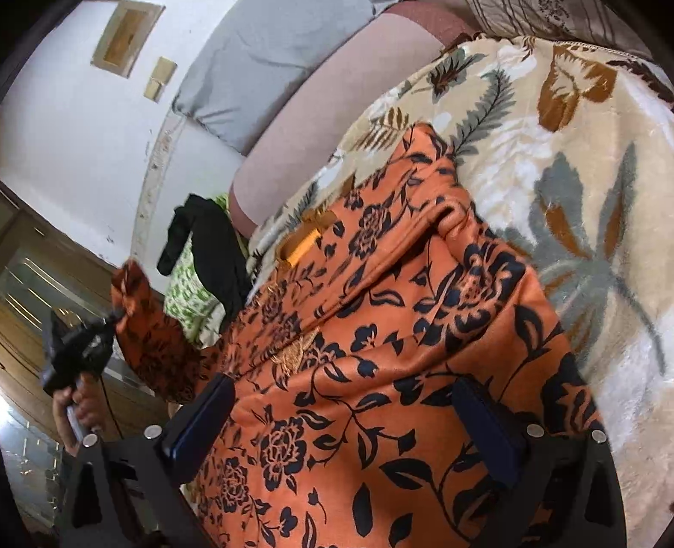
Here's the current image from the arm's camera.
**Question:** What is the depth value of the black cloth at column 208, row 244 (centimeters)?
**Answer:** 65cm.

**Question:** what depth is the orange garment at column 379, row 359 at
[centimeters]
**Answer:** 15cm.

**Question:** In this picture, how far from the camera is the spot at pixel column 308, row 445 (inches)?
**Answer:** 7in.

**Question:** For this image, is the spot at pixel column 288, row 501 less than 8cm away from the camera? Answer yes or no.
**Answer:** No.

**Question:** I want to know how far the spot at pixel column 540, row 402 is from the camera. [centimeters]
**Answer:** 7cm.

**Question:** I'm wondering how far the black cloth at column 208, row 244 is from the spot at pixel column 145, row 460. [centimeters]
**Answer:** 68cm.

